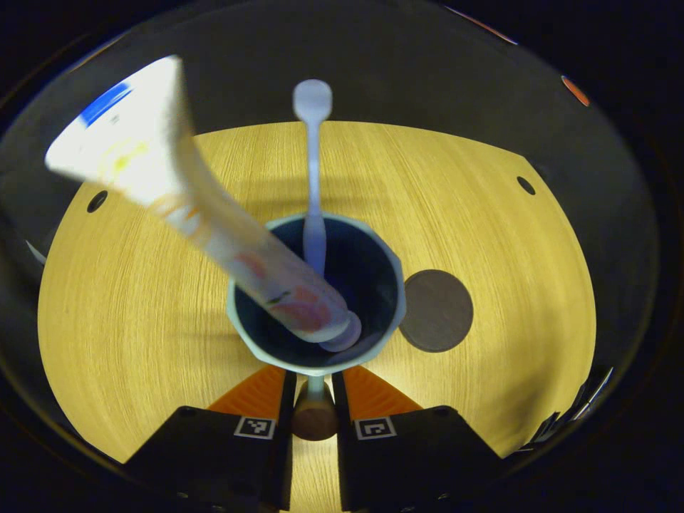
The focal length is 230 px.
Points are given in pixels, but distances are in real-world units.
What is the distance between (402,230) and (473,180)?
252mm

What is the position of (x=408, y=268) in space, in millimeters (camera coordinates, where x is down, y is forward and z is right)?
(16, 268, 81)

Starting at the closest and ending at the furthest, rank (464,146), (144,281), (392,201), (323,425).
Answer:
1. (323,425)
2. (144,281)
3. (392,201)
4. (464,146)

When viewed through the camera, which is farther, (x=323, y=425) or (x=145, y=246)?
(x=145, y=246)

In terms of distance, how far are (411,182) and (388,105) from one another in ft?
0.58

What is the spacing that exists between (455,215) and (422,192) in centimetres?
6.7

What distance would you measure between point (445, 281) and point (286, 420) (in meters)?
0.25

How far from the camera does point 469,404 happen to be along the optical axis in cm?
19.6

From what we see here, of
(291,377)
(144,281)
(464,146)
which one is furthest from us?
(464,146)

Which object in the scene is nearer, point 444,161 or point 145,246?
point 145,246

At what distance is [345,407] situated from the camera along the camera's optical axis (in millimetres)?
81

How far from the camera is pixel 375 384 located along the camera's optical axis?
0.10 m

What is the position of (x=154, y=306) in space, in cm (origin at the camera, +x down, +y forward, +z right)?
(6.9, 20.4, -22.8)

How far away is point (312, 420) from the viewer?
7.4cm

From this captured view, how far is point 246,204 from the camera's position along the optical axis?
286mm

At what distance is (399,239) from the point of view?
288 mm

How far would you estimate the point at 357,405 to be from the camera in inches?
3.20

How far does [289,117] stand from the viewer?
1.120ft

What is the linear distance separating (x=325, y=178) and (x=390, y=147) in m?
0.17

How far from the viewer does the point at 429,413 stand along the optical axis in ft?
0.22

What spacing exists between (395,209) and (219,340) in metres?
0.29

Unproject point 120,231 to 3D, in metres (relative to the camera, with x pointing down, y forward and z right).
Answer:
(-0.050, 0.237, -0.356)

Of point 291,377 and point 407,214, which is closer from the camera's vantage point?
point 291,377
